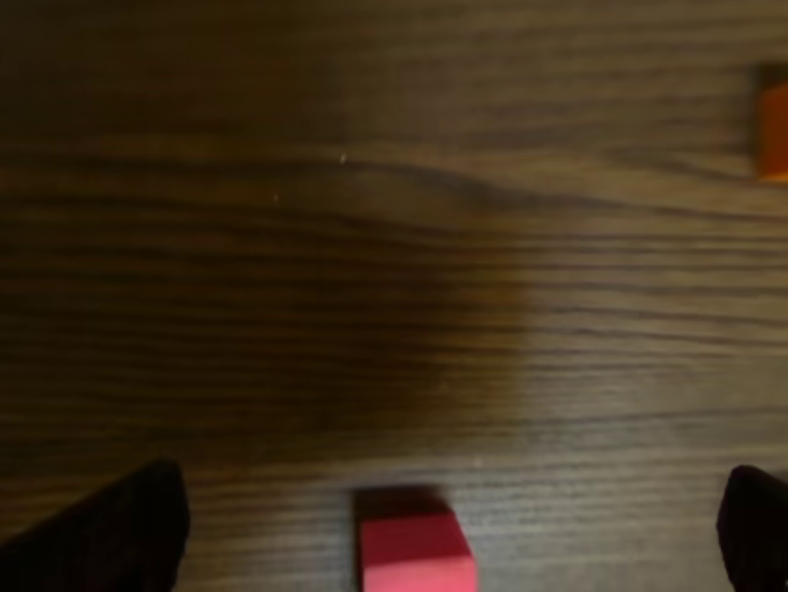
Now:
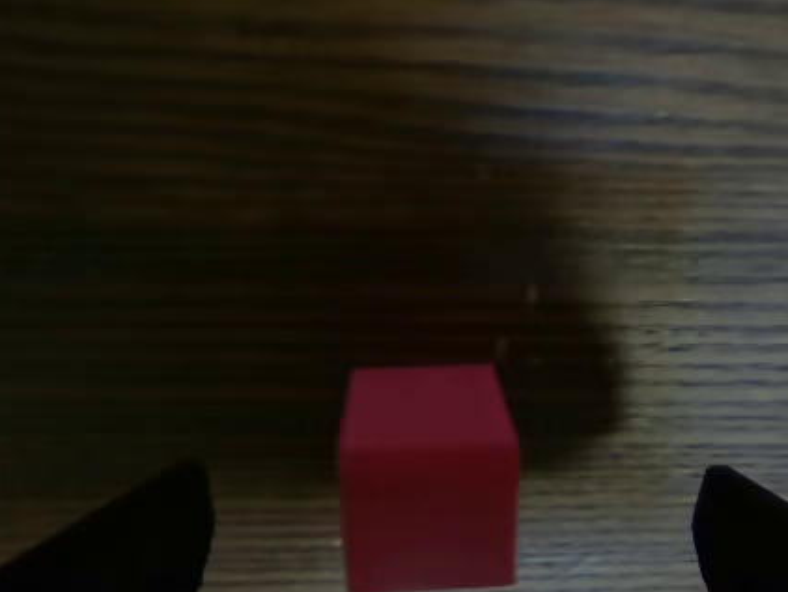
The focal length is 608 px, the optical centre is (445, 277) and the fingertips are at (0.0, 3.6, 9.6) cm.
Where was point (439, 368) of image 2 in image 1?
[417, 519]
